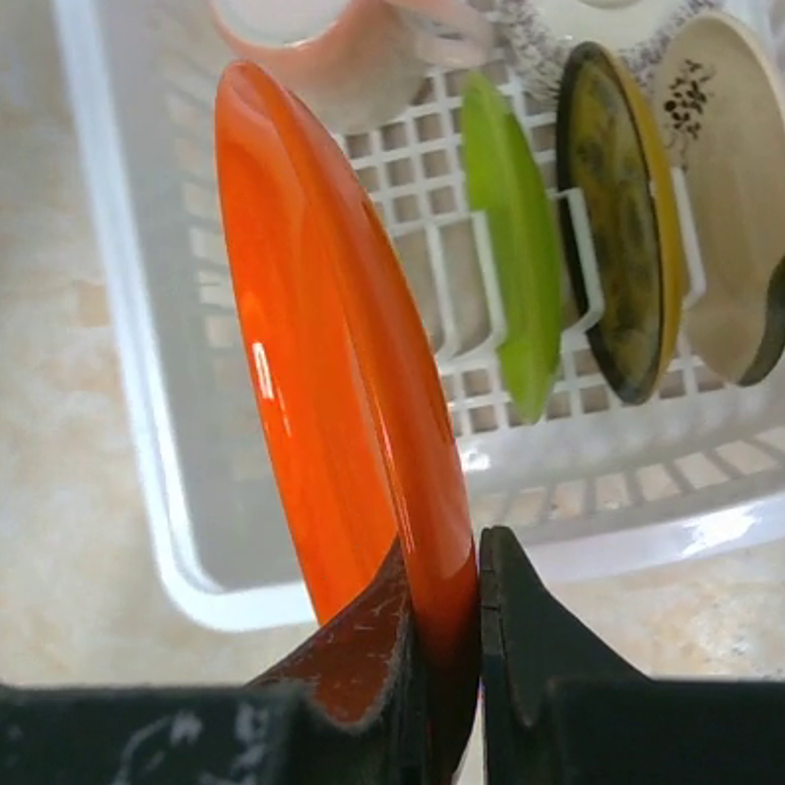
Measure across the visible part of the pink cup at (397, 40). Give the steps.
True span: about 12.4 cm
Endpoints: (225, 40), (492, 40)
Span in pixels = 492 - 225 = 267 px
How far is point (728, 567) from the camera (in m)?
0.411
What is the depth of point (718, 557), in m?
0.411
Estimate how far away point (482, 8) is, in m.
0.409
